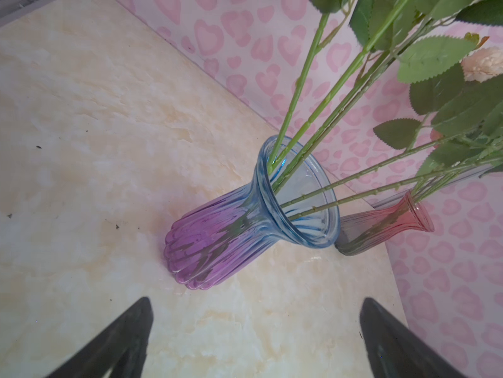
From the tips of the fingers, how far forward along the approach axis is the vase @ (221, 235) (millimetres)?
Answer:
115
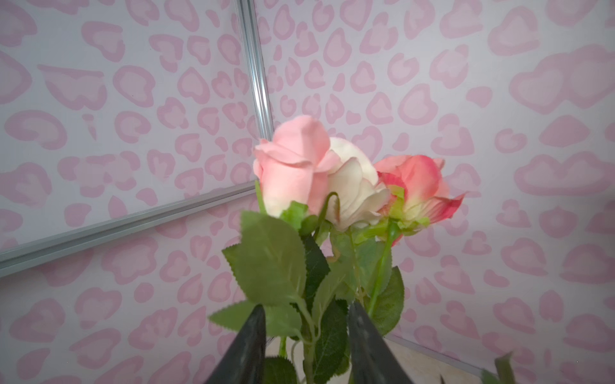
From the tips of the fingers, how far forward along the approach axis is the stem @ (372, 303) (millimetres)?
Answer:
43
